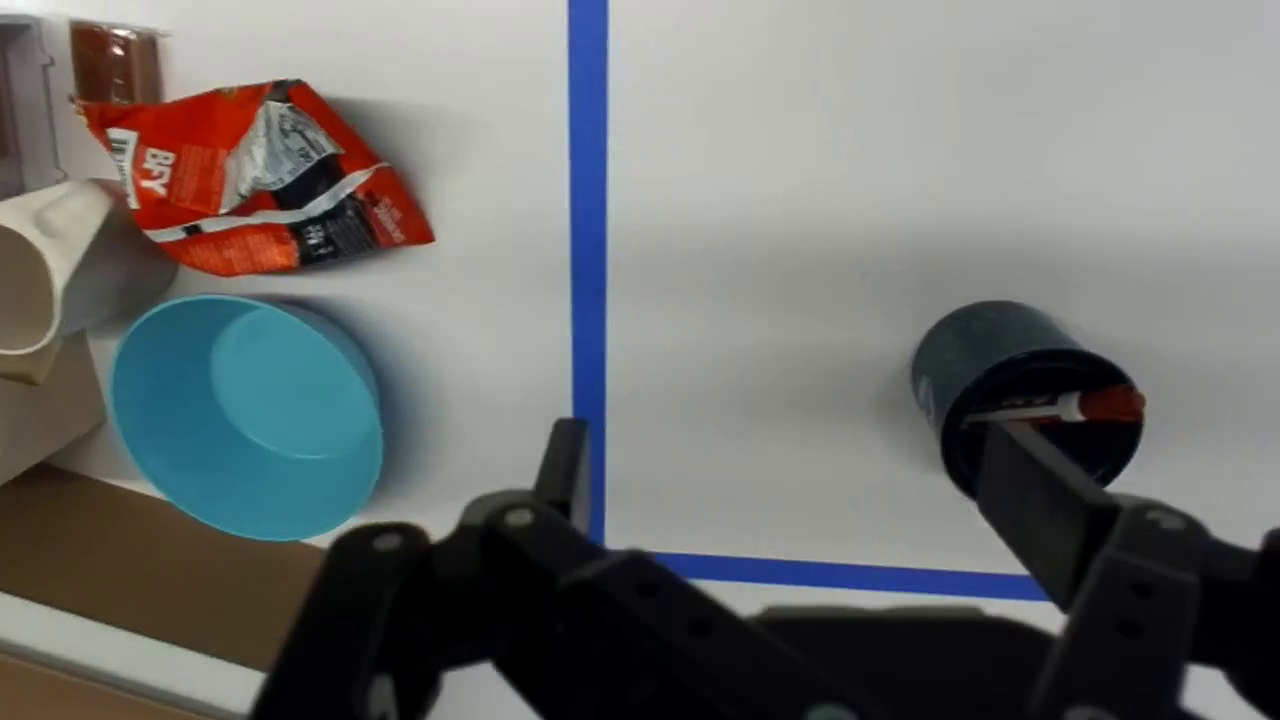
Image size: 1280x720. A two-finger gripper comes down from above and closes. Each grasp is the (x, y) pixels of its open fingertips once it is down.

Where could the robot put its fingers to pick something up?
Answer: [[319, 354], [365, 306]]

